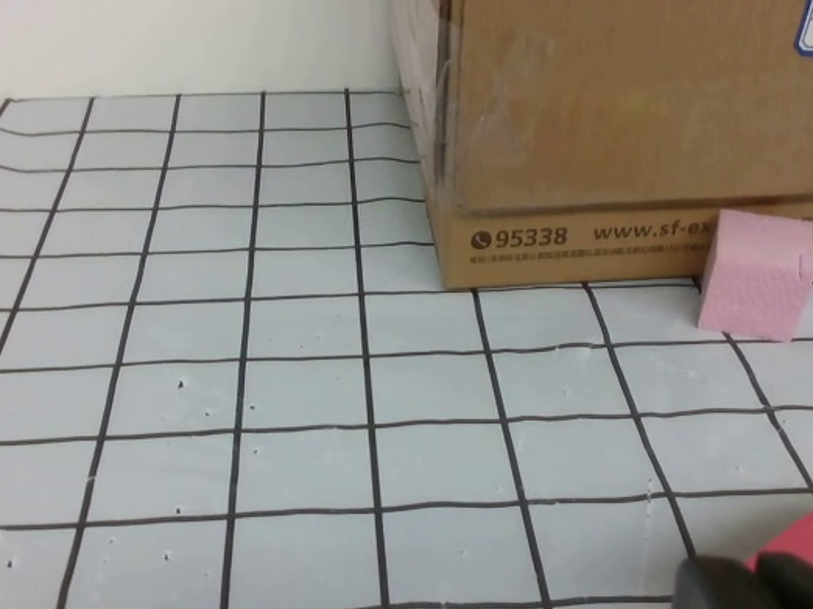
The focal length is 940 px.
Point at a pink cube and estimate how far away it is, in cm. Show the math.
Position in the image: (762, 260)
Opposite edges: (751, 337), (767, 217)
Size in pixels = sqrt((767 - 751)^2 + (337 - 217)^2) = 121 px
Actual size ≈ 4.8 cm
Distance from the camera = focal length * actual size / size in pixels = 940 * 4.8 / 121 = 37.3 cm
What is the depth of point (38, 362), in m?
0.37
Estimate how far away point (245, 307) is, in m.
0.40
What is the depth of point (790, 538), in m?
0.26
